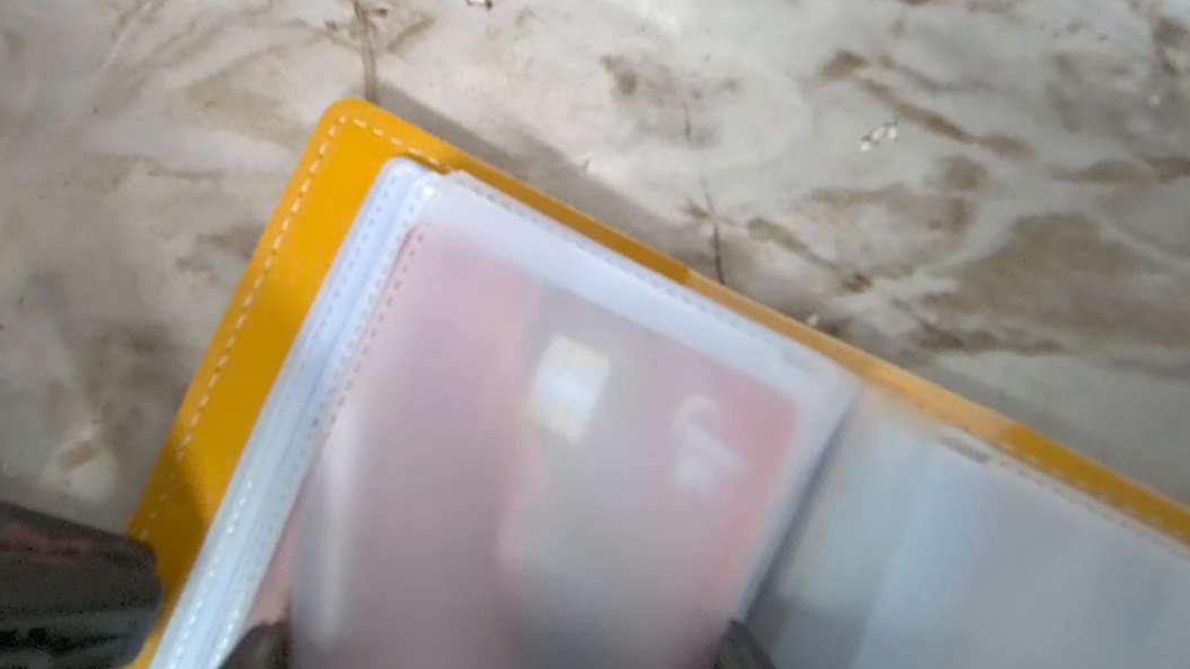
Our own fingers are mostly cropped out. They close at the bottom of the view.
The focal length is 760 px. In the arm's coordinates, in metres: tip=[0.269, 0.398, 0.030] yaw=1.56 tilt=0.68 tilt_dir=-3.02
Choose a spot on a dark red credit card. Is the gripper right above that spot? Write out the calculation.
Dark red credit card: at (601, 456)
Spot straight below the gripper: (489, 664)
Error right in the picture: about 0.014 m
Error up in the picture: about 0.024 m
Picture right, in the arm's axes = (cos(yaw), sin(yaw)) = (cos(1.56), sin(1.56)) = (0.011, 1.000)
Picture up, in the arm's axes = (-sin(yaw), cos(yaw)) = (-1.000, 0.011)
Move = error right * picture right + error up * picture up = 0.014 * (0.011, 1.000) + 0.024 * (-1.000, 0.011) = (-0.024, 0.014) m
Target = tip + move = (0.269, 0.398) + (-0.024, 0.014) = (0.245, 0.412) m
Distance to move = sqrt((-0.024)^2 + 0.014^2) = 0.028 m
Lined up (within 0.02 m)? 0.028 >= 0.02, so no
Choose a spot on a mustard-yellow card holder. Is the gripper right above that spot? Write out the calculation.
Mustard-yellow card holder: at (253, 408)
Spot straight below the gripper: (489, 664)
Error right in the picture: about -0.034 m
Error up in the picture: about 0.030 m
Picture right, in the arm's axes = (cos(yaw), sin(yaw)) = (cos(1.56), sin(1.56)) = (0.011, 1.000)
Picture up, in the arm's axes = (-sin(yaw), cos(yaw)) = (-1.000, 0.011)
Move = error right * picture right + error up * picture up = -0.034 * (0.011, 1.000) + 0.030 * (-1.000, 0.011) = (-0.030, -0.034) m
Target = tip + move = (0.269, 0.398) + (-0.030, -0.034) = (0.239, 0.364) m
Distance to move = sqrt((-0.030)^2 + (-0.034)^2) = 0.045 m
Lined up (within 0.02 m)? 0.045 >= 0.02, so no
